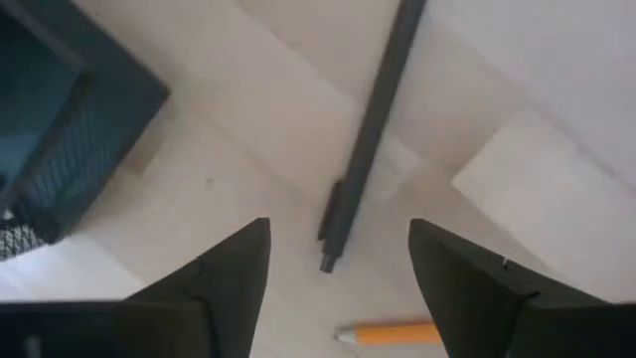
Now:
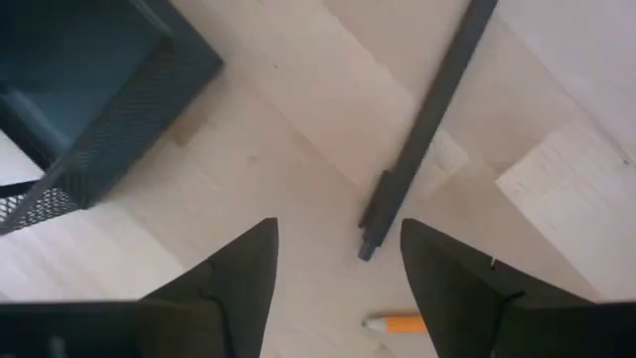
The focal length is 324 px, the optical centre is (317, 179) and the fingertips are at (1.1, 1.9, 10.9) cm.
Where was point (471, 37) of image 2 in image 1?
[406, 32]
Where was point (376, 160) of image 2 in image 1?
[327, 171]
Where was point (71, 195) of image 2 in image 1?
[36, 230]
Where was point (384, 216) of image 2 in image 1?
[340, 226]
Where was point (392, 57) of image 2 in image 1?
[331, 64]
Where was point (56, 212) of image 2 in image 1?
[23, 248]
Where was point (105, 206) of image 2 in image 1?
[74, 238]
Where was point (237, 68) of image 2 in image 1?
[182, 94]
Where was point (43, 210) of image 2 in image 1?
[10, 247]
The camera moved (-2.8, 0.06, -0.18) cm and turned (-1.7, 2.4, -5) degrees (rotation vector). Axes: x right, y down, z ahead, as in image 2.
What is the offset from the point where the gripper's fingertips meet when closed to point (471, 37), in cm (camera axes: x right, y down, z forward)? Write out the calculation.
Same point in image 1: (406, 32)
Lens distortion: small
With the camera's turn undone = (406, 32) rotated by (1.7, -2.4, 5) degrees = (406, 30)
Shift in x = 406 - 471 = -65 px
Pixels from centre = 406 - 317 = 89 px
Depth = (focal length · move right - pixels from centre · move ahead) / shift = (324 · (-2.8) - 89 · (-0.18)) / (-65) = (-907.2 - (-16.02)) / (-65) = -891.18 / (-65) = 13.7 cm
Right of the camera = (x - centre x) · depth / focal length = (471 - 317) · 13.7 / 324 = 6.5 cm
Down from the camera = (y - centre y) · depth / focal length = (37 - 179) · 13.7 / 324 = -6.0 cm
Offset = (right, down, depth) - fingertips = (6.5, -6.0, 13.7) - (1.1, 1.9, 10.9) = (5.4, -7.9, 2.8) cm
Between the fingers? no
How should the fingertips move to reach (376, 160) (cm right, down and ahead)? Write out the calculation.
Same point in image 1: (327, 171)
Lens distortion: small
With the camera's turn undone = (327, 171) rotated by (1.7, -2.4, 5) degrees = (315, 162)
Shift in x = 315 - 376 = -61 px
Pixels from centre = 315 - 317 = -2 px
Depth = (focal length · move right - pixels from centre · move ahead) / shift = (324 · (-2.8) - (-2) · (-0.18)) / (-61) = (-907.2 - 0.36) / (-61) = -907.56 / (-61) = 14.9 cm
Right of the camera = (x - centre x) · depth / focal length = (376 - 317) · 14.9 / 324 = 2.7 cm
Down from the camera = (y - centre y) · depth / focal length = (160 - 179) · 14.9 / 324 = -0.9 cm
Offset = (right, down, depth) - fingertips = (2.7, -0.9, 14.9) - (1.1, 1.9, 10.9) = (1.6, -2.8, 4.0) cm
Between the fingers? no
